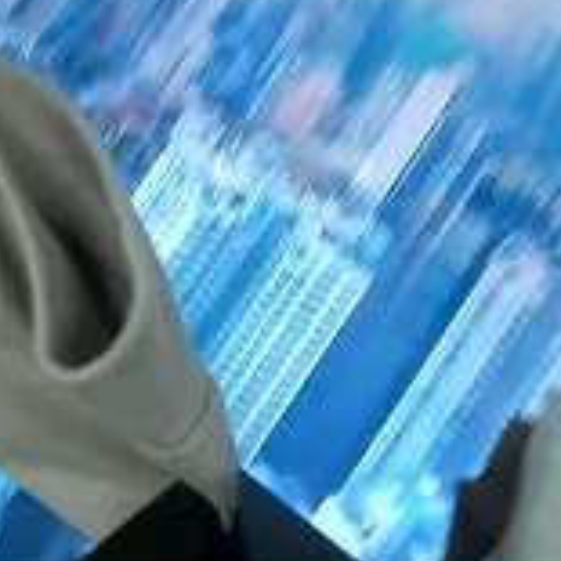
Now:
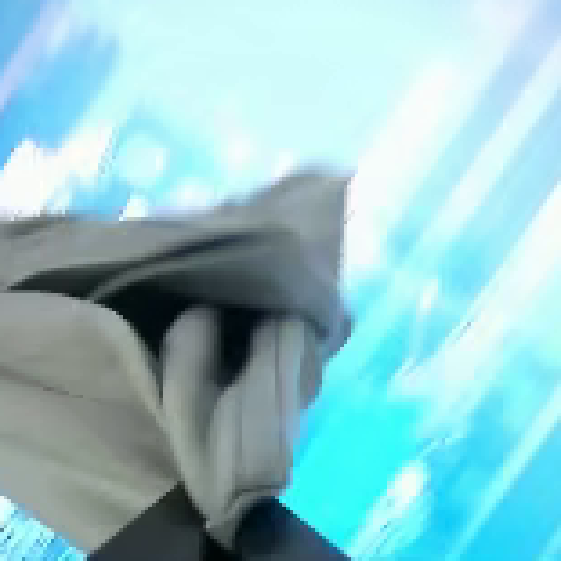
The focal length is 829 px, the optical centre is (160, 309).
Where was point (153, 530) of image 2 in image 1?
on the gripper
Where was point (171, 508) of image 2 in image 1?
on the gripper
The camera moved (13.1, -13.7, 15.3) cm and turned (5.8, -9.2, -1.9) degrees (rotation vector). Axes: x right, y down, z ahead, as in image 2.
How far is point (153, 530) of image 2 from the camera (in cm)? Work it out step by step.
Match in image 1: it moves with the camera, so can't triangulate
Depth ~ 14.9 cm
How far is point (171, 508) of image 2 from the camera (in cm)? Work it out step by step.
Match in image 1: it moves with the camera, so can't triangulate
Depth ~ 16.3 cm
